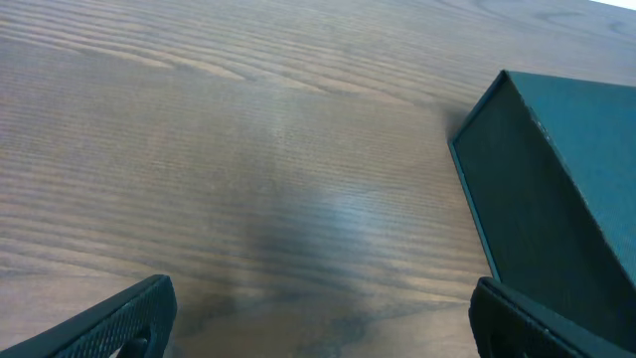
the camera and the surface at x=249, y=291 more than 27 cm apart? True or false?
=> false
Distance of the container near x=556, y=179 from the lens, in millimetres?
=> 178 mm
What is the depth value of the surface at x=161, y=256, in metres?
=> 0.191 m
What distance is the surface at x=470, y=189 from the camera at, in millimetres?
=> 253 mm
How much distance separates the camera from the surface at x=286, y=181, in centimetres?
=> 23.6 cm
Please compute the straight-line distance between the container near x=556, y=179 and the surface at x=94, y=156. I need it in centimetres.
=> 29.0 cm
